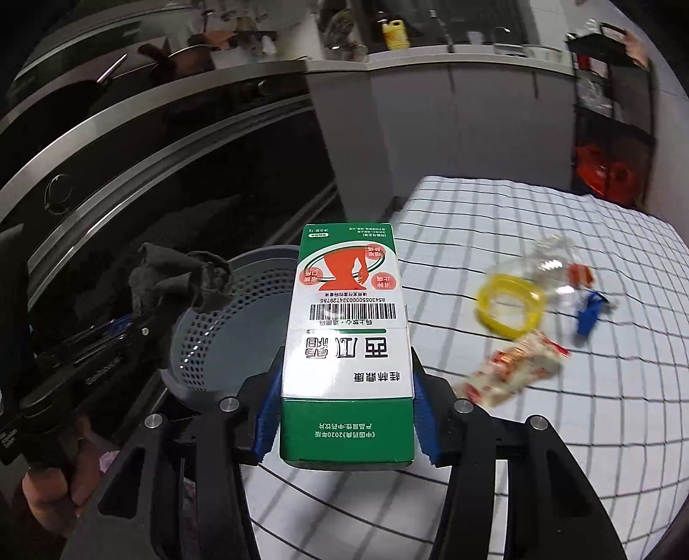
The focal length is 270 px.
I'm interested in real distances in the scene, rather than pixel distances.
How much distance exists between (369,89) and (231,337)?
1089 millimetres

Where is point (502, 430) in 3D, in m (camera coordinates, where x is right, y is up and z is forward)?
(0.050, -0.043, 0.065)

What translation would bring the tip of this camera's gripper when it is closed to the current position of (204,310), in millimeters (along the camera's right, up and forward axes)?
(-102, 24, 39)

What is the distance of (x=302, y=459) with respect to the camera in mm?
80

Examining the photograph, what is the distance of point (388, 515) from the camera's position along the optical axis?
5.38 inches

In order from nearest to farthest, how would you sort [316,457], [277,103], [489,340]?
[316,457] < [489,340] < [277,103]

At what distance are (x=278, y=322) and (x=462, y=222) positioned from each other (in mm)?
344

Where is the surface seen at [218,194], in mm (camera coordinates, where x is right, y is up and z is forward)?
(-245, 190, 440)

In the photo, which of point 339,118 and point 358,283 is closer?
point 358,283

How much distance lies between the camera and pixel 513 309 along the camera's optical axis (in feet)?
0.786

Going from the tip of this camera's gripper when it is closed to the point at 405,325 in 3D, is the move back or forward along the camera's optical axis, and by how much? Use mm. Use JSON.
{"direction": "back", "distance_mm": 21}

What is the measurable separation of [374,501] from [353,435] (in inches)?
4.71

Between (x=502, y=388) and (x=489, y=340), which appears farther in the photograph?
(x=489, y=340)

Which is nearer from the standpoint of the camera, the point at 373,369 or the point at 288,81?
the point at 373,369

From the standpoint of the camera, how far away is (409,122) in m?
0.963

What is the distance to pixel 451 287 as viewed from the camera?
28.4 cm

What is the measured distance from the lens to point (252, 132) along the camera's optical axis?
0.469 m

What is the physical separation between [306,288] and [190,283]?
100mm

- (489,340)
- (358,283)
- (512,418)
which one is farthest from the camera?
(489,340)

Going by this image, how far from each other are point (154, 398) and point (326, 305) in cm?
45.4

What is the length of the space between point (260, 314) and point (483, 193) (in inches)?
18.47

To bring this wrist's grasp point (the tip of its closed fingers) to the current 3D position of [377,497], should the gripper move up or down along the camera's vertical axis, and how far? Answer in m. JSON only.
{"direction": "down", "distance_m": 0.111}

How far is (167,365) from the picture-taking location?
0.532 feet

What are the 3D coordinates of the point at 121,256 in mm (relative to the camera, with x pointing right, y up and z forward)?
(-348, 57, 296)

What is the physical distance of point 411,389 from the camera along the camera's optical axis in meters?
0.092

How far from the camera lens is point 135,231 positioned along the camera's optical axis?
0.311 meters

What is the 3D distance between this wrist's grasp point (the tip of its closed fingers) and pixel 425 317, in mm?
156
